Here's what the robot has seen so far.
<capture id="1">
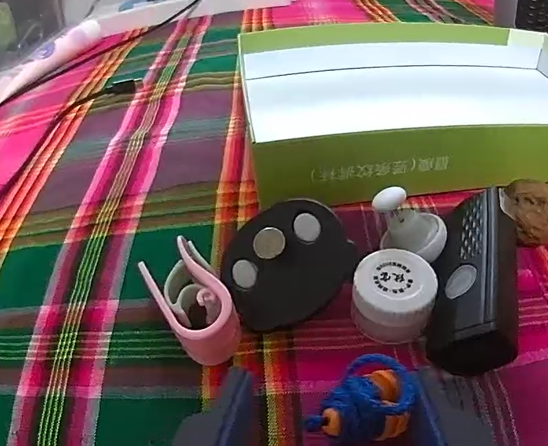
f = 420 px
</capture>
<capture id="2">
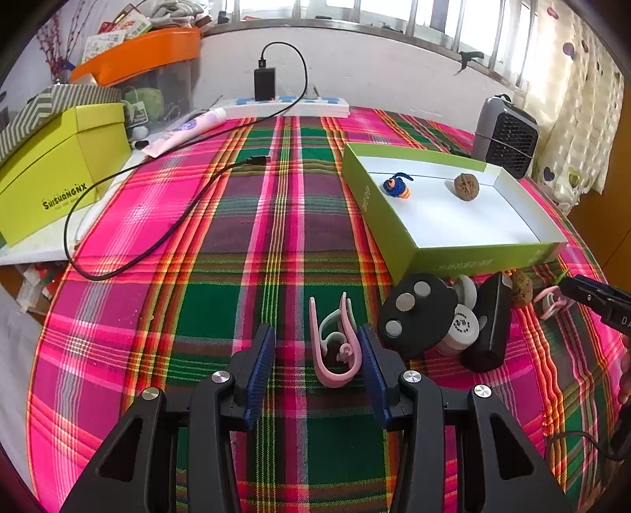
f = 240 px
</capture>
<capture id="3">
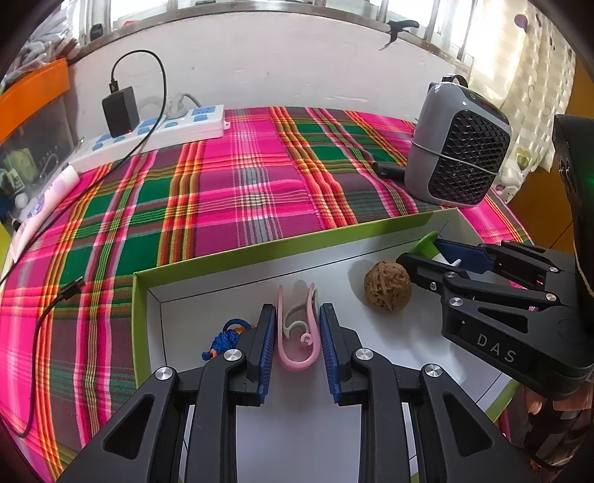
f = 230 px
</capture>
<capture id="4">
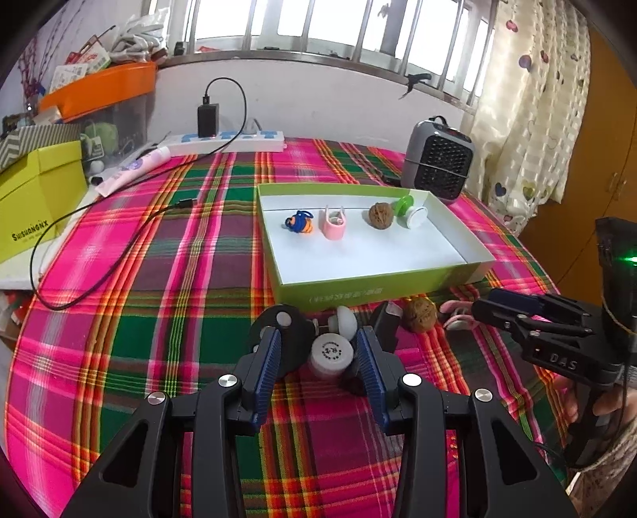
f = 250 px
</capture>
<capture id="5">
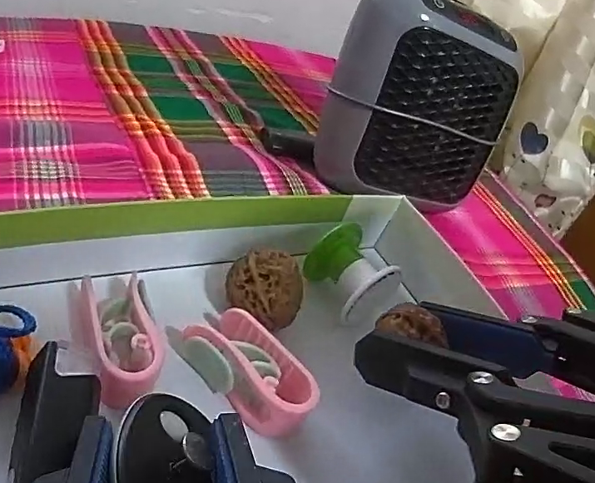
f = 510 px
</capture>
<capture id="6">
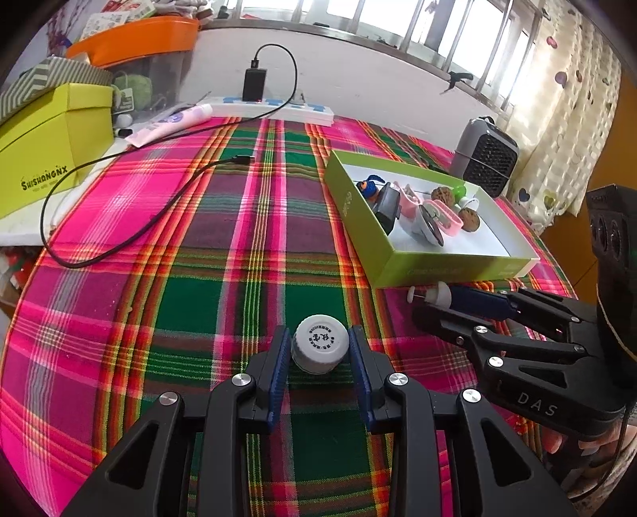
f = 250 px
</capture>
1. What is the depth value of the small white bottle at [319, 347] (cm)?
11.0
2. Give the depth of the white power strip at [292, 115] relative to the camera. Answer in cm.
36.9
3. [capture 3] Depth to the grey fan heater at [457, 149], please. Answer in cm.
15.4
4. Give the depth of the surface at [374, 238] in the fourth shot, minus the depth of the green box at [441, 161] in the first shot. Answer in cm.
10.1
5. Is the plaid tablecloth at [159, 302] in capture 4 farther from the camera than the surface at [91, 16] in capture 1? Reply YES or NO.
NO
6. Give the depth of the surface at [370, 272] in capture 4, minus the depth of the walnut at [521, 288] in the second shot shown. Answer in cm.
9.5
